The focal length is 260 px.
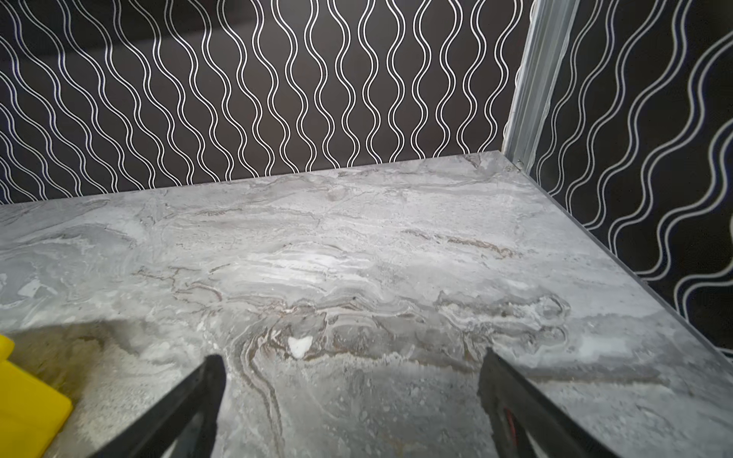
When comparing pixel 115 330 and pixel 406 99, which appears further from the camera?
pixel 406 99

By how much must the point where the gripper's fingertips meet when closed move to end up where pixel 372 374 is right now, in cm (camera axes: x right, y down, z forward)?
(1.5, 5.6, 9.7)

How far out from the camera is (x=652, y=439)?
147 mm

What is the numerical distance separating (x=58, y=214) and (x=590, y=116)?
841 millimetres

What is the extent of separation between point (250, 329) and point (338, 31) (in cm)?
40.0

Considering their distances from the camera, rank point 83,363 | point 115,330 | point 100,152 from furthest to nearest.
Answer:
1. point 100,152
2. point 115,330
3. point 83,363

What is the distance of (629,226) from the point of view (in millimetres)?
289

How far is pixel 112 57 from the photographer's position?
41.3 centimetres

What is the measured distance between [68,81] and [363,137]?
507mm

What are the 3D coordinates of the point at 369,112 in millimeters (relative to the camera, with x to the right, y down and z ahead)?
(27, -180, 447)

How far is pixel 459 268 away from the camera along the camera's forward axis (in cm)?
25.7

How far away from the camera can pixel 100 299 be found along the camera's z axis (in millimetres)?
281

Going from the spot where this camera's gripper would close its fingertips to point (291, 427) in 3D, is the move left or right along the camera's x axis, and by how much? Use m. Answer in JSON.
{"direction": "left", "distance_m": 0.041}

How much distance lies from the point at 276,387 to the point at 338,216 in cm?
20.3

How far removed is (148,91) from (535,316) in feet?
2.033

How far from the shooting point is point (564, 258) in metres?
0.250

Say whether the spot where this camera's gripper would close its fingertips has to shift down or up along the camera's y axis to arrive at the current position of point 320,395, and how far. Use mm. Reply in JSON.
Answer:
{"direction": "down", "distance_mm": 66}

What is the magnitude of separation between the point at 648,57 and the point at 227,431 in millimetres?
480

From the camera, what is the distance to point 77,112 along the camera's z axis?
0.458 meters

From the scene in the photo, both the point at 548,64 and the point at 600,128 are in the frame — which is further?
the point at 548,64

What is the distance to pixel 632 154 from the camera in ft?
0.912

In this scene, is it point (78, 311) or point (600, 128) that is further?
point (600, 128)

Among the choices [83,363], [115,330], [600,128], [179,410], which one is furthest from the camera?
[600,128]

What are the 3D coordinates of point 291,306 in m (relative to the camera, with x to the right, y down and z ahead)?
(-0.060, 0.075, 0.246)

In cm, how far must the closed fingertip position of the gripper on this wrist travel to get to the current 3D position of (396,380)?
11.2

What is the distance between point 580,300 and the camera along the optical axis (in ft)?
0.704

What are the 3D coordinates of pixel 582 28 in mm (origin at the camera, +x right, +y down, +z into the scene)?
(294, -234, 329)
